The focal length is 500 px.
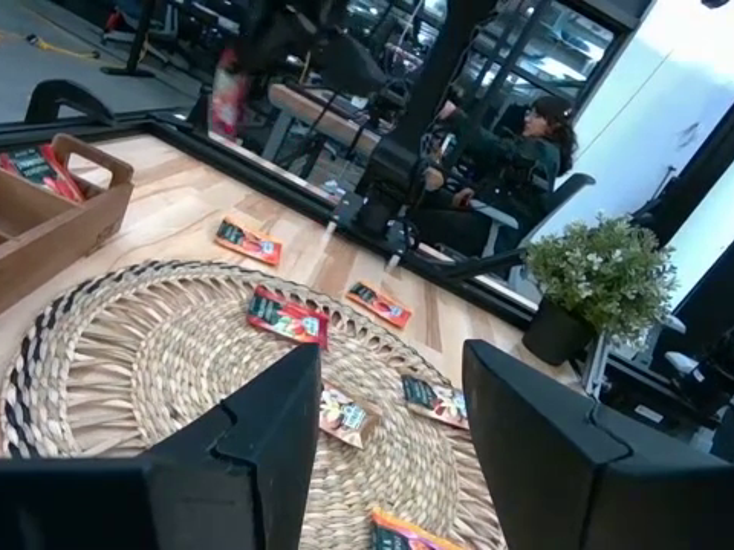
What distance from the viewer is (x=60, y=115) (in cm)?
61.2

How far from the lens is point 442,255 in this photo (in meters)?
0.783

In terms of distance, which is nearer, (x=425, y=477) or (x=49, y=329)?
(x=49, y=329)

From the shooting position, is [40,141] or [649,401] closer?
[40,141]

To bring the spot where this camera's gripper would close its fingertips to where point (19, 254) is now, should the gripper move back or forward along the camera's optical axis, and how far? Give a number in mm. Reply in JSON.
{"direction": "forward", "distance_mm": 177}

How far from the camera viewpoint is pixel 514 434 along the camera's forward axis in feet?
0.265

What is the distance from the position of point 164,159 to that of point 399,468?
1.703 ft

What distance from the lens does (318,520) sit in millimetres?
284

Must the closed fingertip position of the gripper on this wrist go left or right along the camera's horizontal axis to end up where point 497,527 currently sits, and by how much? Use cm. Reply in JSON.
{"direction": "right", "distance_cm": 8.7}

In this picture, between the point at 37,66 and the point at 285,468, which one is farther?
the point at 37,66

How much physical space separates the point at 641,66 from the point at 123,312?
4169 mm

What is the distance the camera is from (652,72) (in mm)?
3586

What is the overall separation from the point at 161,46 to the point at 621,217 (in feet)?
14.911

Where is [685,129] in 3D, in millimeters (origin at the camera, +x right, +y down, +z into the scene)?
(2274, -1042, 3596)

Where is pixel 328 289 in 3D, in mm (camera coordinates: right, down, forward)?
(-44, 17, 560)

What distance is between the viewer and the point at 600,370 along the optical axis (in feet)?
2.075

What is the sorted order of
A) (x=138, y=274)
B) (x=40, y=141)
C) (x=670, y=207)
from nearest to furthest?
(x=138, y=274) → (x=40, y=141) → (x=670, y=207)

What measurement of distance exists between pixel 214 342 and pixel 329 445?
0.118 m

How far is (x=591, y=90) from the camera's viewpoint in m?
3.762

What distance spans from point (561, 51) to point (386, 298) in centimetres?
393.8

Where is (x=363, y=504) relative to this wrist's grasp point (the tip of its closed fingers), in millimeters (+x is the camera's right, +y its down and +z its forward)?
(-9, 126, 202)

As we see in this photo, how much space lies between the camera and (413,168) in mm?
689

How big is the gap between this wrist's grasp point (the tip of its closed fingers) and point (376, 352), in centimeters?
38.0

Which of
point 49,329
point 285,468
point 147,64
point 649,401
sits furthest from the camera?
point 147,64

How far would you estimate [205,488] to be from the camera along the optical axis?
45mm

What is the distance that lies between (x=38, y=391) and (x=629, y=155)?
13.586ft

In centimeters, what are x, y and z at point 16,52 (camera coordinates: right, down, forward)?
(-252.7, -160.2, 346.4)
